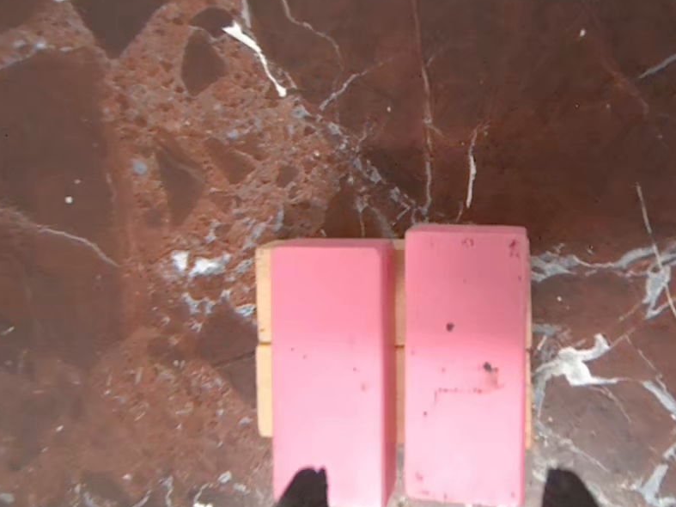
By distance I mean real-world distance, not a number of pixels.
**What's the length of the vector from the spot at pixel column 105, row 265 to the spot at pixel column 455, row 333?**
12.0 cm

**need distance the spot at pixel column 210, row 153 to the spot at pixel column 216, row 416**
7.6 cm

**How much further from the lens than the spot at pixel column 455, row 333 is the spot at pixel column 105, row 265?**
6.3 cm

